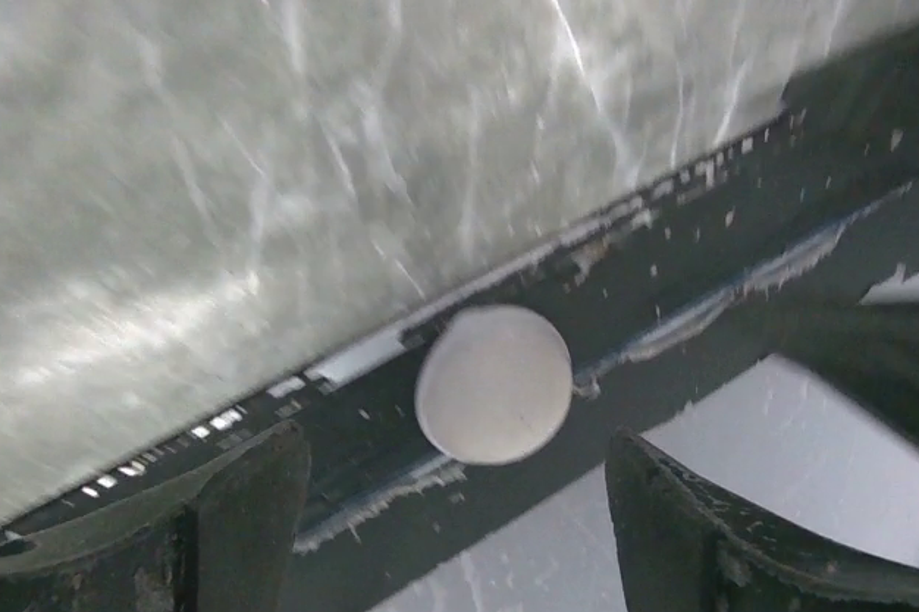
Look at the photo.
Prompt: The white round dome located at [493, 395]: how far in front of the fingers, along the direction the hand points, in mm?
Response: 61

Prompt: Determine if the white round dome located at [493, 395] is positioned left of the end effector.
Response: no

